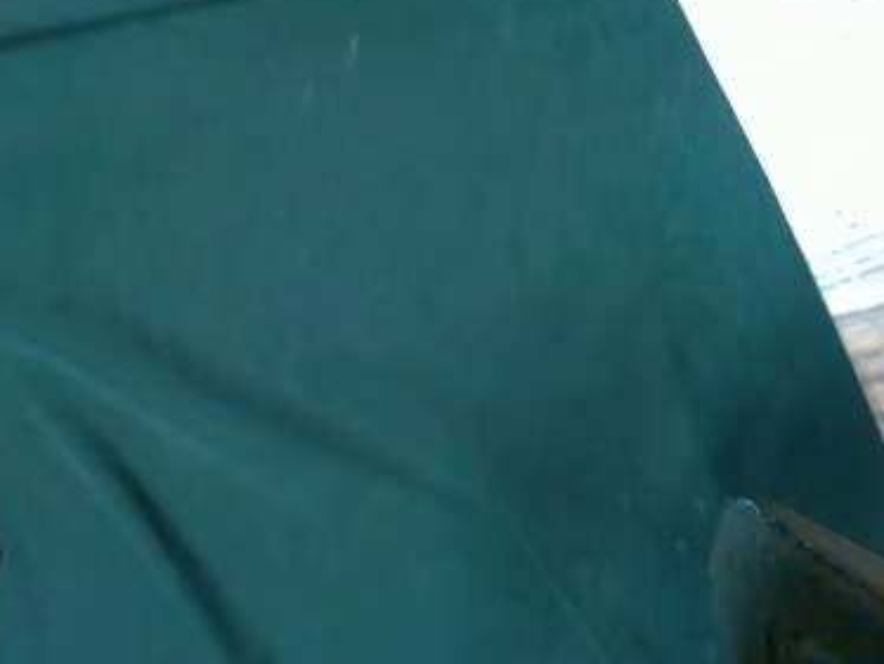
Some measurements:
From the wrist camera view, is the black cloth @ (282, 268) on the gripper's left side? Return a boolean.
true
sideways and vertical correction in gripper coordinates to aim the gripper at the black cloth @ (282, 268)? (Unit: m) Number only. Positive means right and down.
[-0.028, 0.054]
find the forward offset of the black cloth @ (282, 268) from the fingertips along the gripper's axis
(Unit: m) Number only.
0.190
